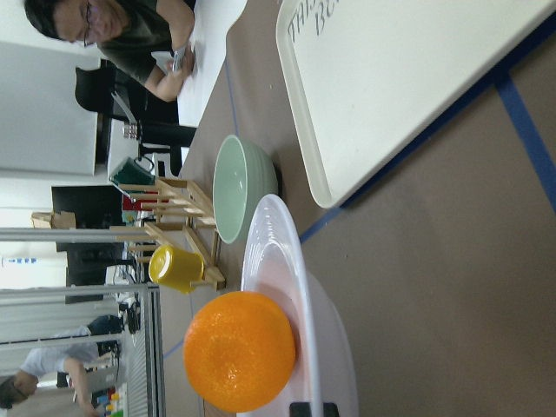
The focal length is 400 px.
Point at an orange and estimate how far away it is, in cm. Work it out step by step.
Pixel: (238, 340)
Edges: (184, 363), (294, 341)
Size in the image = √((294 - 184)² + (363 - 341)²) = 112 px
Actual size ≈ 6.5 cm
Depth = focal length × actual size / size in the image = 400 × 6.5 / 112 = 23.2 cm
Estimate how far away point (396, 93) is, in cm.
31.5
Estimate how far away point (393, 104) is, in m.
0.316
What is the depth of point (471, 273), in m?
0.253
